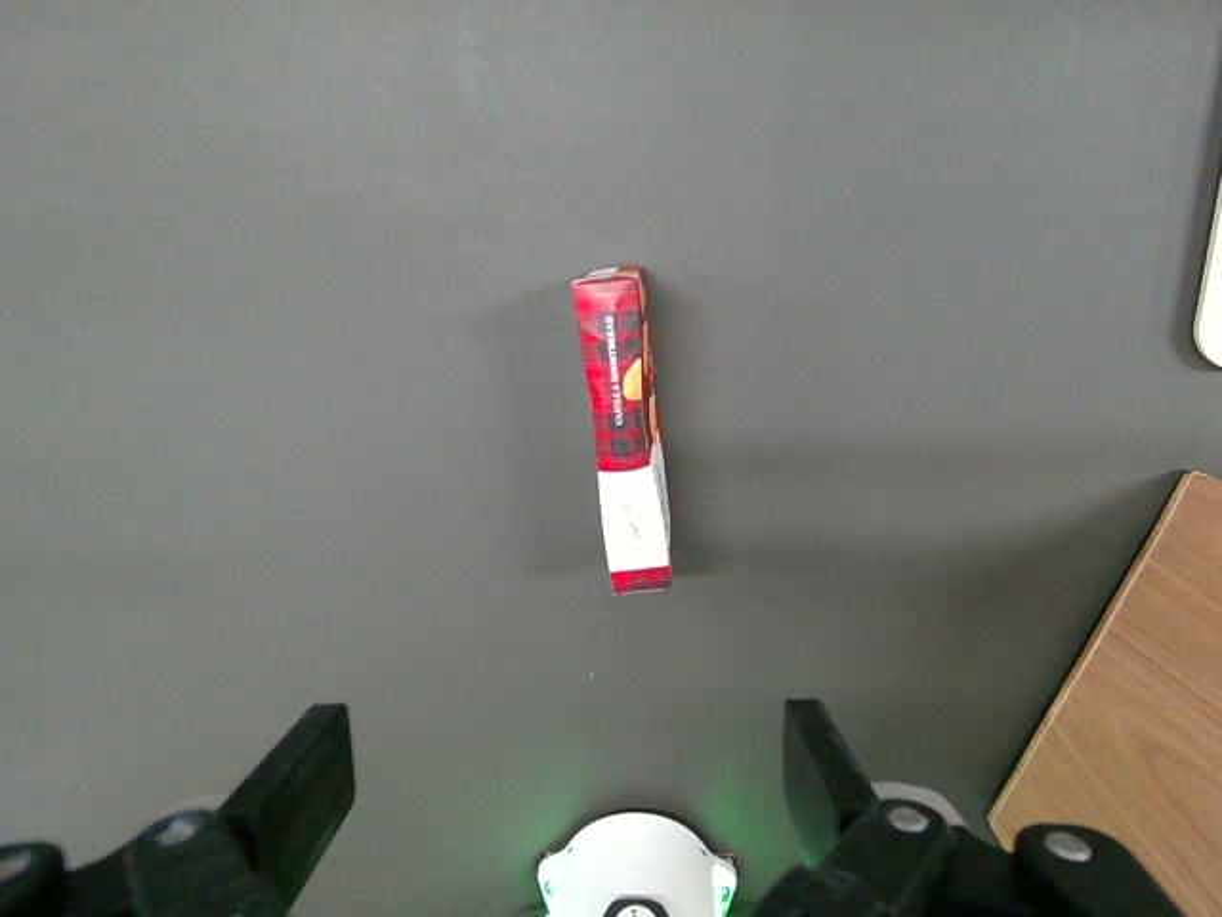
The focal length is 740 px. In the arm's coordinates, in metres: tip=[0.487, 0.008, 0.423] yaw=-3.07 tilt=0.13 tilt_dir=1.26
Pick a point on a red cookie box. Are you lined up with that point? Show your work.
Red cookie box: at (627, 432)
Spot straight below the gripper: (618, 409)
Offset right in the image ≈ 0.006 m
Offset up in the image ≈ -0.014 m
Image right, in the arm's axes = (cos(yaw), sin(yaw)) = (cos(-3.07), sin(-3.07)) = (-0.997, -0.072)
Image up, in the arm's axes = (-sin(yaw), cos(yaw)) = (0.072, -0.997)
Move = offset right * image right + offset up * image up = 0.006 * (-0.997, -0.072) + (-0.014) * (0.072, -0.997) = (-0.007, 0.014) m
Target = tip + move = (0.487, 0.008) + (-0.007, 0.014) = (0.480, 0.022) m
Distance to move = sqrt((-0.007)^2 + 0.014^2) = 0.016 m
Lined up (within 0.02 m)? 0.016 < 0.02, so yes
